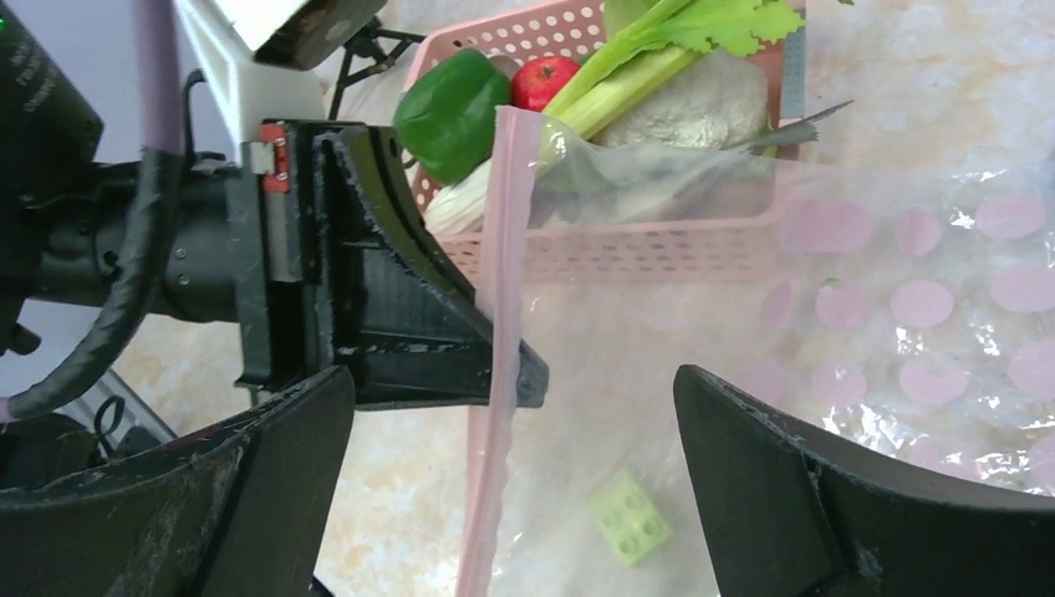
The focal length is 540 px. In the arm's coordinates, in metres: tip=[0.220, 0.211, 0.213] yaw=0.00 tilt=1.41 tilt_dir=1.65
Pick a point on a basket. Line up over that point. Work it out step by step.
Basket: pixel (622, 249)
Where the gripper would land: (667, 497)
Offset right in the image ~ 0.002 m
Offset up in the image ~ 0.137 m
Image right, in the arm's axes = (cos(yaw), sin(yaw)) = (cos(0.00), sin(0.00)) = (1.000, 0.000)
Image up, in the arm's axes = (-sin(yaw), cos(yaw)) = (0.000, 1.000)
Move = offset right * image right + offset up * image up = 0.002 * (1.000, 0.000) + 0.137 * (0.000, 1.000) = (0.002, 0.137) m
Target = tip + move = (0.220, 0.211) + (0.002, 0.137) = (0.222, 0.348) m
Length of the move = sqrt(0.002**2 + 0.137**2) = 0.137 m
Already lined up (within 0.02 m)? 0.137 >= 0.02, so no
